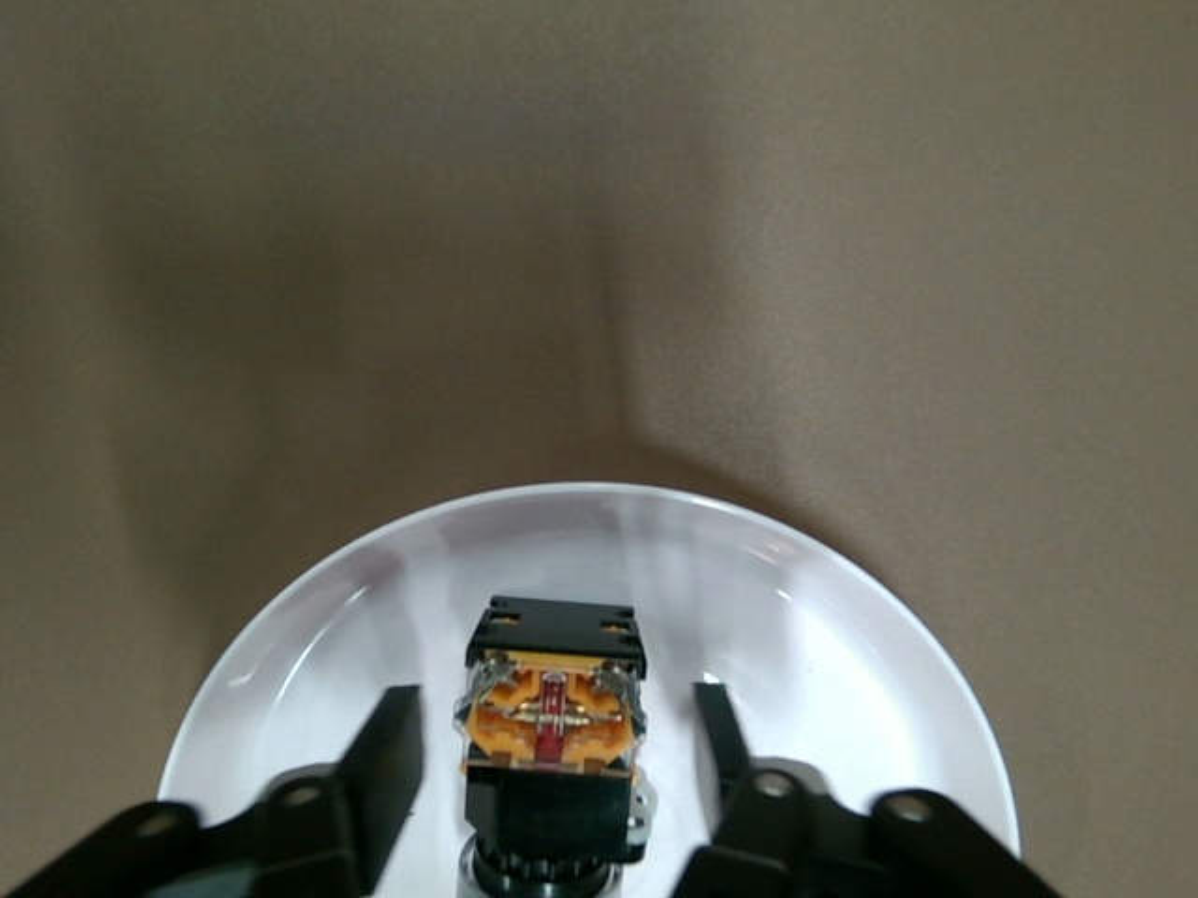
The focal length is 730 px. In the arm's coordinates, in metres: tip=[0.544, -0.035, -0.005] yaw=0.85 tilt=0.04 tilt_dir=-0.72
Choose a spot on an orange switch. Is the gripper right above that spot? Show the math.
Orange switch: pixel (553, 719)
Going straight down, the gripper lands at: (555, 715)
Error right in the image ≈ 0.001 m
Error up in the image ≈ 0.013 m
Image right, in the arm's axes = (cos(yaw), sin(yaw)) = (cos(0.85), sin(0.85)) = (0.660, 0.751)
Image up, in the arm's axes = (-sin(yaw), cos(yaw)) = (-0.751, 0.660)
Move = error right × image right + error up × image up = 0.001 × (0.660, 0.751) + 0.013 × (-0.751, 0.660) = (-0.009, 0.009) m
New position = tip + move = (0.544, -0.035) + (-0.009, 0.009) = (0.535, -0.026) m
Distance to move = √((-0.009)² + 0.009²) = 0.013 m
Lined up (within 0.02 m)? 0.013 < 0.02, so yes
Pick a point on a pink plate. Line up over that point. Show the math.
Pink plate: pixel (843, 695)
Going straight down, the gripper lands at: (555, 715)
Error right in the image ≈ 0.064 m
Error up in the image ≈ 0.006 m
Image right, in the arm's axes = (cos(yaw), sin(yaw)) = (cos(0.85), sin(0.85)) = (0.660, 0.751)
Image up, in the arm's axes = (-sin(yaw), cos(yaw)) = (-0.751, 0.660)
Move = error right × image right + error up × image up = 0.064 × (0.660, 0.751) + 0.006 × (-0.751, 0.660) = (0.038, 0.052) m
New position = tip + move = (0.544, -0.035) + (0.038, 0.052) = (0.582, 0.017) m
Distance to move = √(0.038² + 0.052²) = 0.064 m
Lined up already (within 0.02 m)? 0.064 ≥ 0.02, so no
